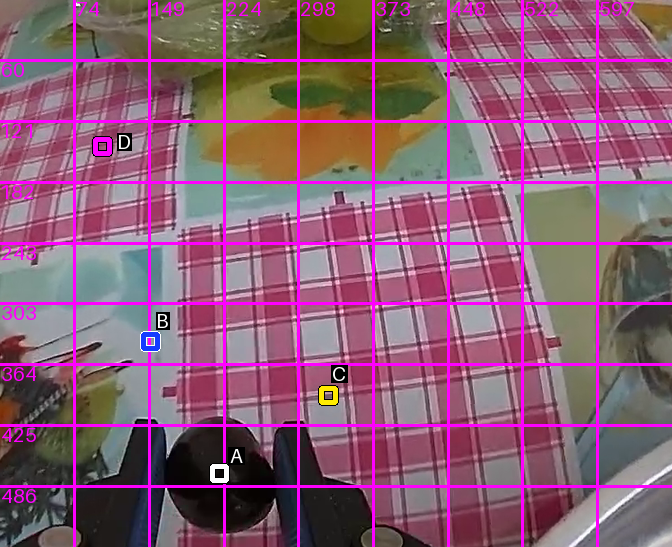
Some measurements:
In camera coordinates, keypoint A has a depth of 10.9 centimeters.
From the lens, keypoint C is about 17.0 centimeters away.
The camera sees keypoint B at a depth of 18.2 centimeters.
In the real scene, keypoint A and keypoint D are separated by 17.5 centimeters, point to point.
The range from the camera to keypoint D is 22.8 centimeters.
